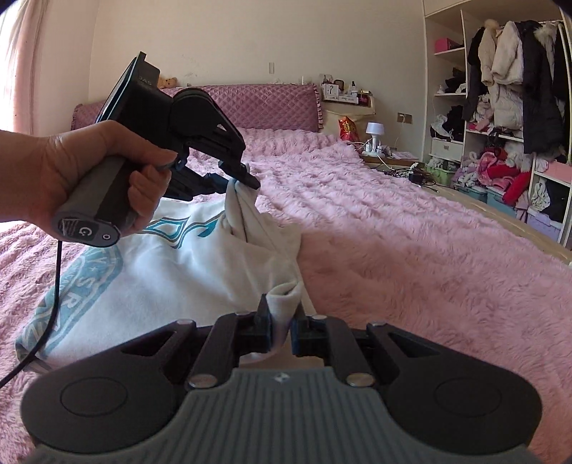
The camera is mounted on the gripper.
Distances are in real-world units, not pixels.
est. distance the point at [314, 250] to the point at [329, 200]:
22.0 cm
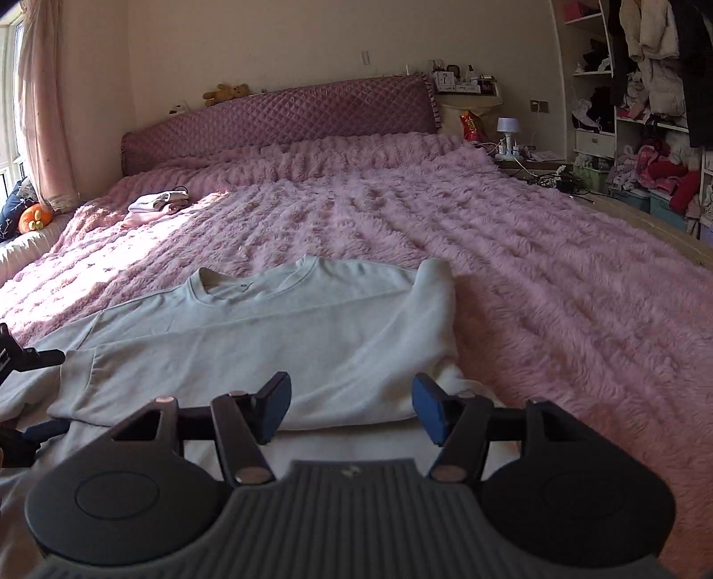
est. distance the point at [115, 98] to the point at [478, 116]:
240.0 cm
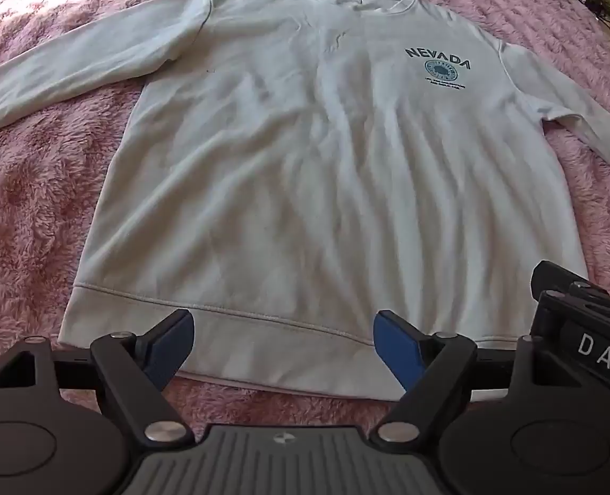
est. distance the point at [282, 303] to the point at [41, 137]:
31.7 cm
